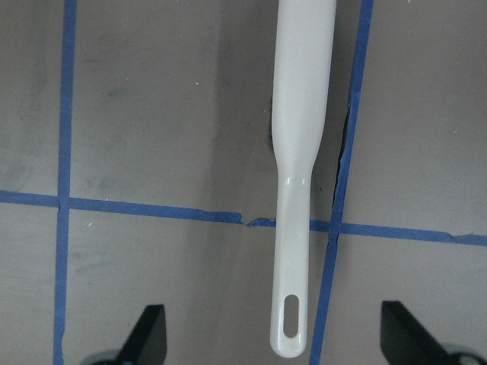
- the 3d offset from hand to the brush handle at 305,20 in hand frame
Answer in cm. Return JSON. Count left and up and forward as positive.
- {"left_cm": -2.7, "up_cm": 15.6, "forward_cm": 8.8}
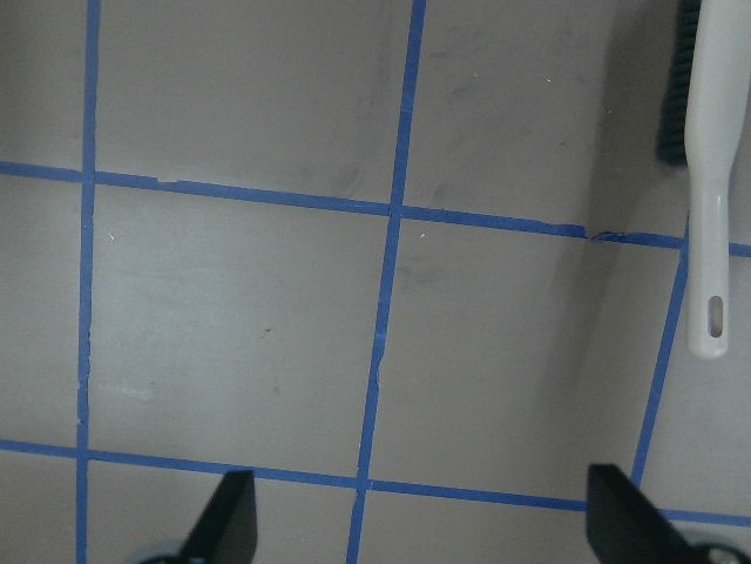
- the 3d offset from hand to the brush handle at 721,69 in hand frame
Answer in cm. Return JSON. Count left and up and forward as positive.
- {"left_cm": -21.3, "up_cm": 17.8, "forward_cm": 22.0}
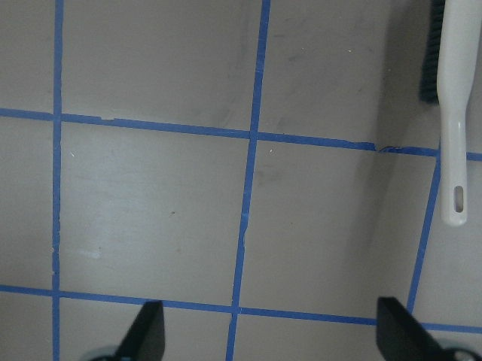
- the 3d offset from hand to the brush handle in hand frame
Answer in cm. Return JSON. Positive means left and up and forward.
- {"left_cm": -21.1, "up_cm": 20.8, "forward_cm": 22.0}
